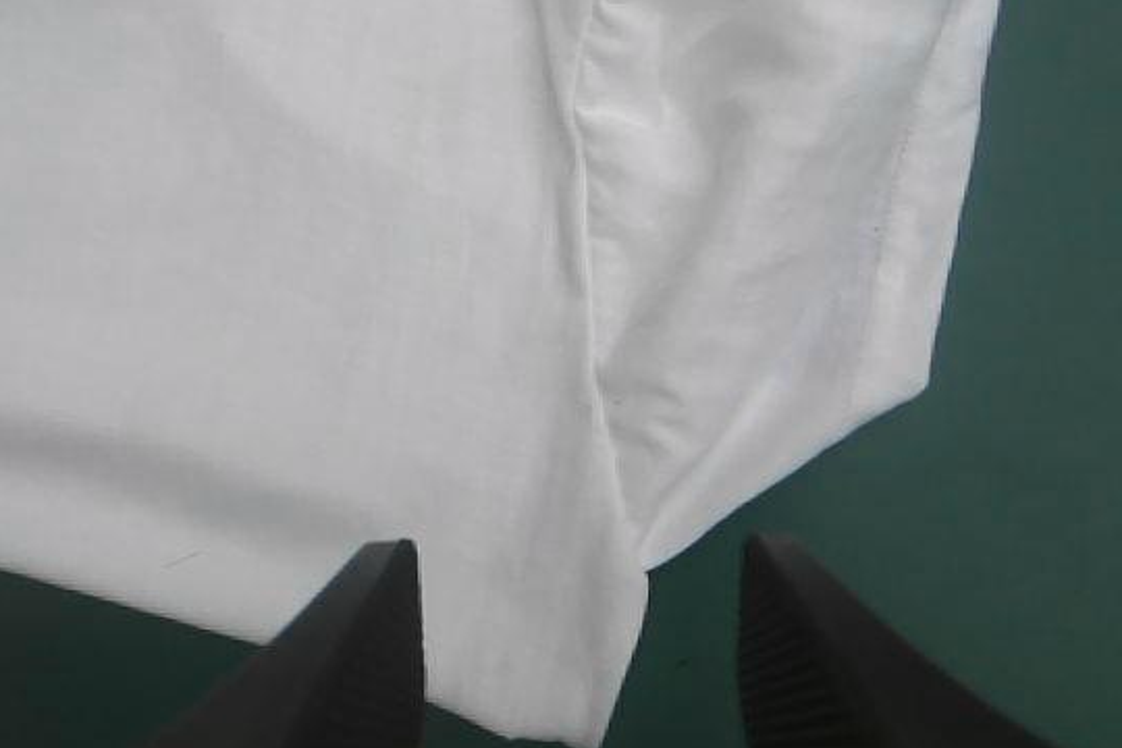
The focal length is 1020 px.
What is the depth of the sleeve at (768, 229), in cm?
28.3
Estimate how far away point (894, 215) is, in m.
0.287
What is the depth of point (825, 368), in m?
0.282
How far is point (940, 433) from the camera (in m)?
0.285
